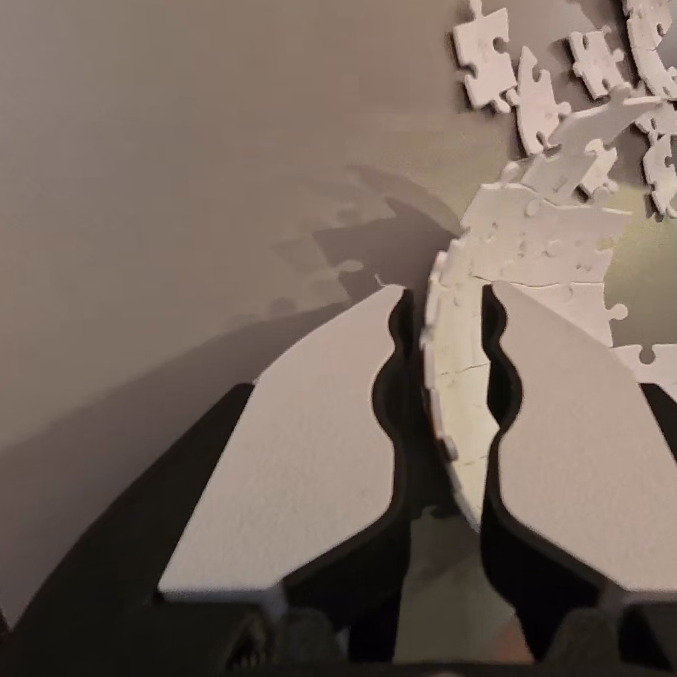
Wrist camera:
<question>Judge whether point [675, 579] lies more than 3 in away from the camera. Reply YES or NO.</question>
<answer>NO</answer>
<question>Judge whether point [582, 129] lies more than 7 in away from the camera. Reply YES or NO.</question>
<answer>NO</answer>
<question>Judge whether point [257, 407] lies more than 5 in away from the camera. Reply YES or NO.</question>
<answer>NO</answer>
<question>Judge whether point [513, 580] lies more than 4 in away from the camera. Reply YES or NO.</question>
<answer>NO</answer>
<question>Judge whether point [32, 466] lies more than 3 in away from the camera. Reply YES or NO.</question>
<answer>YES</answer>
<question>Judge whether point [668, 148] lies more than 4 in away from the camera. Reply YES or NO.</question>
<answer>YES</answer>
